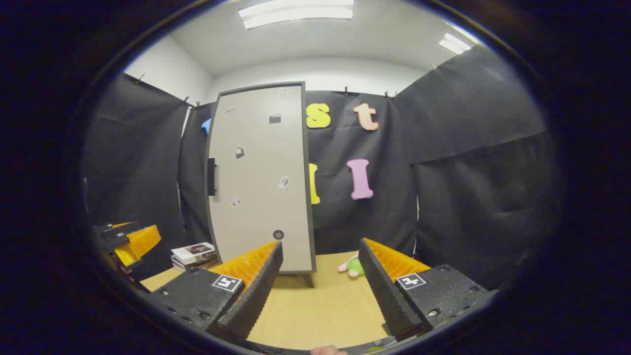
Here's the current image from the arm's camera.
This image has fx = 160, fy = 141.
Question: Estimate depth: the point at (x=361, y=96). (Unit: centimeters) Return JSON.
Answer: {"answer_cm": 114.9}

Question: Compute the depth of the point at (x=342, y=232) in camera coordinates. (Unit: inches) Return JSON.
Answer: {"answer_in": 40.8}

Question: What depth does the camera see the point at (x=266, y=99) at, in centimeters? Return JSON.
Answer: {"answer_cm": 53.4}

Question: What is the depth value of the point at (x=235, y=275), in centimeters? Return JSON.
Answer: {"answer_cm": 7.7}

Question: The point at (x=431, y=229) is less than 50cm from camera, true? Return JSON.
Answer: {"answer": false}

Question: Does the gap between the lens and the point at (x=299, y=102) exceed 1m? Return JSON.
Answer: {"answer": false}

